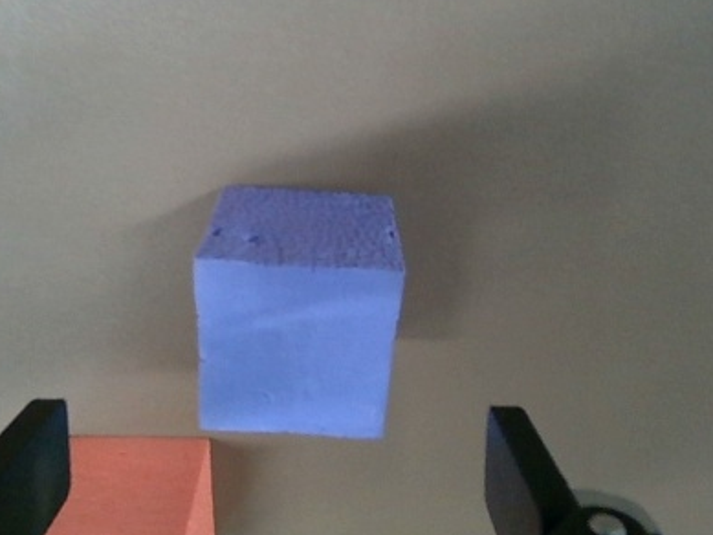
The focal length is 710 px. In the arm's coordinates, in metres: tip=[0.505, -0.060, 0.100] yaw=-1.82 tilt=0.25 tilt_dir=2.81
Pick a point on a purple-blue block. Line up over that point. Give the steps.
Purple-blue block: pixel (299, 268)
Spot straight below the gripper: (291, 327)
Offset right in the picture ≈ 0.002 m
Offset up in the picture ≈ 0.020 m
Picture right, in the arm's axes = (cos(yaw), sin(yaw)) = (cos(-1.82), sin(-1.82)) = (-0.247, -0.969)
Picture up, in the arm's axes = (-sin(yaw), cos(yaw)) = (0.969, -0.247)
Move = offset right * picture right + offset up * picture up = 0.002 * (-0.247, -0.969) + 0.020 * (0.969, -0.247) = (0.019, -0.007) m
Goal = tip + move = (0.505, -0.060) + (0.019, -0.007) = (0.524, -0.067) m
Distance to move = sqrt(0.019^2 + (-0.007)^2) = 0.02025 m
Lined up before the move (within 0.02 m)? 0.02025 >= 0.02, so no
